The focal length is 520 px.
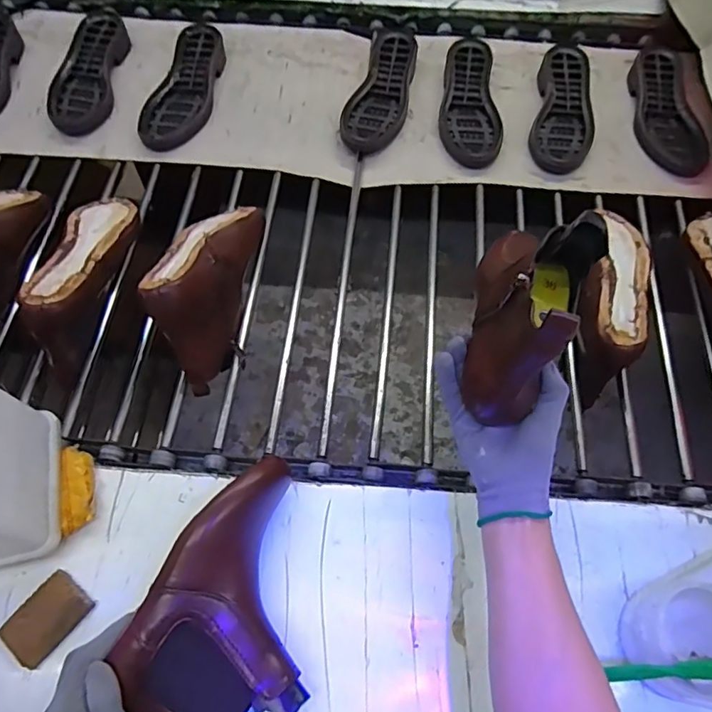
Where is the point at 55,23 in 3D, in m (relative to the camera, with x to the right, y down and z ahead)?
(-0.519, -0.565, 0.972)

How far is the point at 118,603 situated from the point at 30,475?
140 mm

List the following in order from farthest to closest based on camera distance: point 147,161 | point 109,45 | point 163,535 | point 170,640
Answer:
point 109,45 > point 147,161 > point 163,535 > point 170,640

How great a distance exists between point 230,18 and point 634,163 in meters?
0.726

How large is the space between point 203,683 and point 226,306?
1.309 ft

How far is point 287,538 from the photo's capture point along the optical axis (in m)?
0.494

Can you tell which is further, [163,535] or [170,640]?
[163,535]

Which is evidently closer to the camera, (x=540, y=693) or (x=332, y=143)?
(x=540, y=693)

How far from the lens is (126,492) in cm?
51.0

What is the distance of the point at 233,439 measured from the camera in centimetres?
74.2

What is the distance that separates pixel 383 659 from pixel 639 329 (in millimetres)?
440

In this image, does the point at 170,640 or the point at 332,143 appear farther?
the point at 332,143

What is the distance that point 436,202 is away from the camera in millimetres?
779

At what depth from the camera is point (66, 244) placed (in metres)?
0.630

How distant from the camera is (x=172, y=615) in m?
0.395

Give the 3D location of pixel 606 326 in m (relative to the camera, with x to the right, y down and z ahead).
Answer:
(0.277, -0.030, 0.588)

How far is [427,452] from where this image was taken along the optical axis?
580 millimetres

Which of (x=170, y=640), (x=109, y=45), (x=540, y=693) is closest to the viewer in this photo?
(x=540, y=693)

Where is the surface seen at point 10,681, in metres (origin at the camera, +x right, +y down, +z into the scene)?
(-0.297, 0.280, 0.420)

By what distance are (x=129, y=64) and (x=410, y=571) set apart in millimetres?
892

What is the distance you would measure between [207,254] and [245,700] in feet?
1.483

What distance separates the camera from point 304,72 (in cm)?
91.3

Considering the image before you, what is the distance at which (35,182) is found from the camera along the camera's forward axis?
0.782 metres
